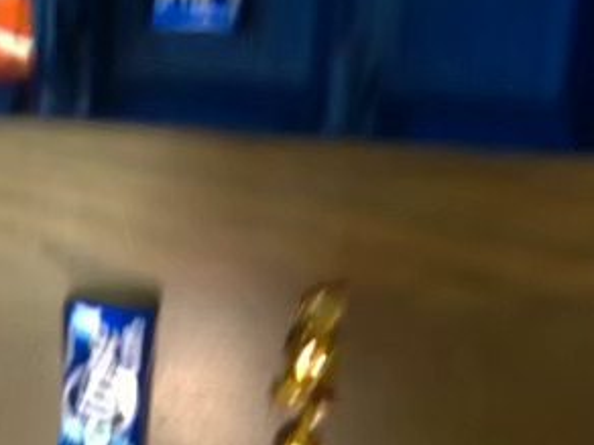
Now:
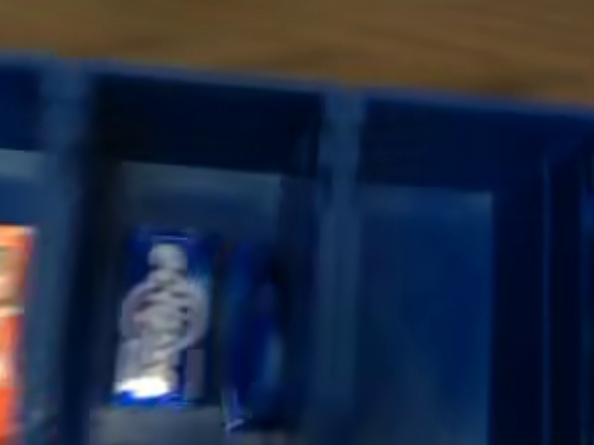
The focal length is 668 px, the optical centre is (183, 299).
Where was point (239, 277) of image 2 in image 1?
out of view
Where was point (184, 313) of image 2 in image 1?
out of view
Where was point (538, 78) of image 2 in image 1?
out of view
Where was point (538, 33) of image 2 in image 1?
out of view
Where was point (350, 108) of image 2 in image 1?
out of view
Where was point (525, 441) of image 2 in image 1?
out of view
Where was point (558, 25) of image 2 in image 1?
out of view
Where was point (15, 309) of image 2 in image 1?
out of view
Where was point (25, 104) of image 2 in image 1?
out of view
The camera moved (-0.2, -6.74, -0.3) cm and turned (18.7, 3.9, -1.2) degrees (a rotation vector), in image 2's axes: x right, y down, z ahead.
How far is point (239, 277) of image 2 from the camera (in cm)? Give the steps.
Match in image 1: out of view, so can't triangulate
Estimated depth ≈ 28.6 cm
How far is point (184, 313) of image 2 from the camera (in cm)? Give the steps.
Match in image 1: out of view, so can't triangulate
Estimated depth ≈ 27.5 cm
